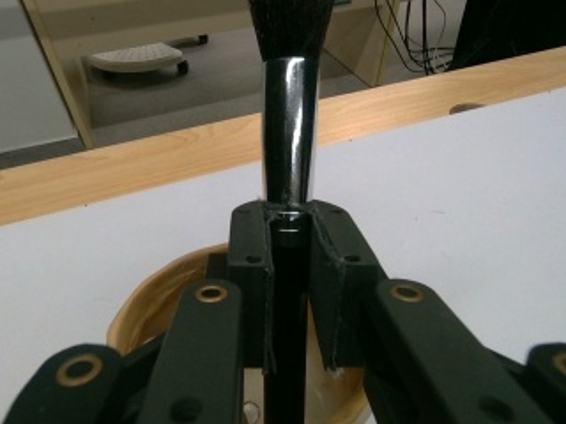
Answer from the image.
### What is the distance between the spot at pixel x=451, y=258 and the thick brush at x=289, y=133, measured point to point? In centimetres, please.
approx. 17.7 centimetres

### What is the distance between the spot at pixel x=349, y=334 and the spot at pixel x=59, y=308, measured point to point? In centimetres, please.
approx. 18.2 centimetres

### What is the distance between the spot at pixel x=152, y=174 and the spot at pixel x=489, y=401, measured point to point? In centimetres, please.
approx. 29.4 centimetres

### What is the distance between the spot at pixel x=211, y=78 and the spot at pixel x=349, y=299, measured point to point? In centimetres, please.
approx. 175.8 centimetres

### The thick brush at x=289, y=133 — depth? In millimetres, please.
approx. 83 millimetres

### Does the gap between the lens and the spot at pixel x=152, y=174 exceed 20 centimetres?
yes

